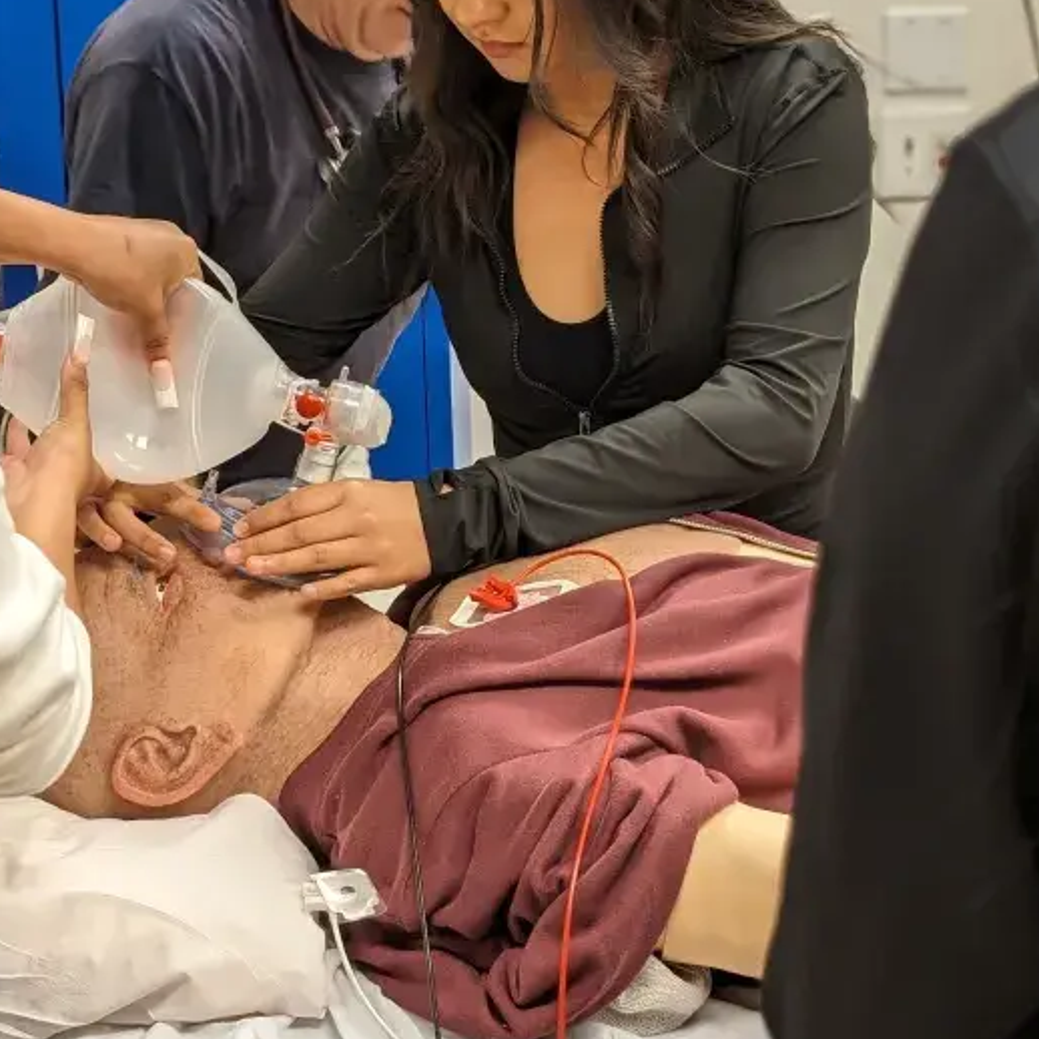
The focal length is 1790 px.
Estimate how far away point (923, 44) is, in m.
2.514
